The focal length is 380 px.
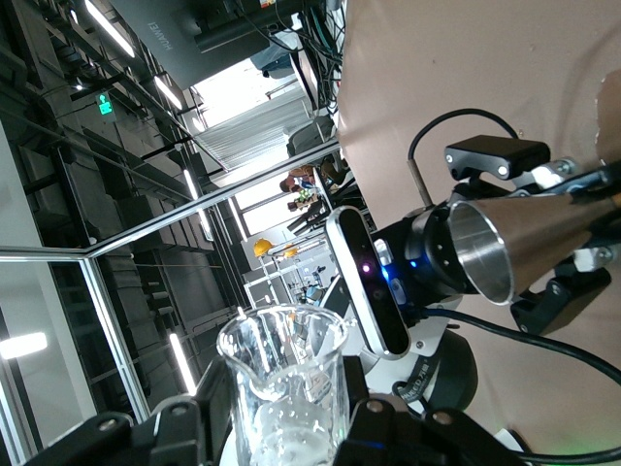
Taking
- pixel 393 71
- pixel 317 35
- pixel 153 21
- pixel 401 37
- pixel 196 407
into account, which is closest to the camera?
pixel 196 407

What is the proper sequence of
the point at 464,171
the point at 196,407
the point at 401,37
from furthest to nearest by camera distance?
1. the point at 401,37
2. the point at 464,171
3. the point at 196,407

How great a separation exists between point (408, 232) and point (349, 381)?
0.703ft

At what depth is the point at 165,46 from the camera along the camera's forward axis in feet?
3.13

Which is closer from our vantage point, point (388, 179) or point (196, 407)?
point (196, 407)

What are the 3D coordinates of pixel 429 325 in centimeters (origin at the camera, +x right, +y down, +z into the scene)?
(10.8, 8.5, 34.8)

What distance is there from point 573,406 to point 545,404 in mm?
99

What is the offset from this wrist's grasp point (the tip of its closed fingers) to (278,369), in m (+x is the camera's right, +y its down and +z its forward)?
(-0.005, 0.003, 0.012)

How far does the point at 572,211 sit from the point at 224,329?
0.536 feet

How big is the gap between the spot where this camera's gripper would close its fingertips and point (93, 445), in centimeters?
8.1

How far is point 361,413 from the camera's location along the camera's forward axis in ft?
0.36

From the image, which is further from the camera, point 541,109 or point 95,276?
point 95,276

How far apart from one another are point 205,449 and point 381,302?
0.21 m

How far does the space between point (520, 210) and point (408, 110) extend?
0.54m

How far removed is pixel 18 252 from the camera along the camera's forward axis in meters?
1.23

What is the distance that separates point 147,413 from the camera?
1464 millimetres

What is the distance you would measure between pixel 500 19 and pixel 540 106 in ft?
0.29

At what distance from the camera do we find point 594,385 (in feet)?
1.44

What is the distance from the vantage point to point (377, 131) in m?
0.90

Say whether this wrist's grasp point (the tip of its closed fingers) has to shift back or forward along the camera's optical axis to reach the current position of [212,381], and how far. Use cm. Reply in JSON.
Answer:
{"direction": "back", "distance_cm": 3.0}

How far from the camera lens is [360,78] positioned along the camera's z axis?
2.802ft

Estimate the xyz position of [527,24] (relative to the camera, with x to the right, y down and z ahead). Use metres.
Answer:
(0.180, -0.176, 0.311)

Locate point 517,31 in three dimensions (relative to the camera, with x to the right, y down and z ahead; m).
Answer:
(0.179, -0.178, 0.326)

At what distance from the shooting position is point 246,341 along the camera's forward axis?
0.549 ft

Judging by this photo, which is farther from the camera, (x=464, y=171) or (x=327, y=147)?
(x=327, y=147)

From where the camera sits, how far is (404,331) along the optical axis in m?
0.31

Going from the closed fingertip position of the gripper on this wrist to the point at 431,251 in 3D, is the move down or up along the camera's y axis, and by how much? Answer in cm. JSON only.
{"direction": "up", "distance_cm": 4.6}
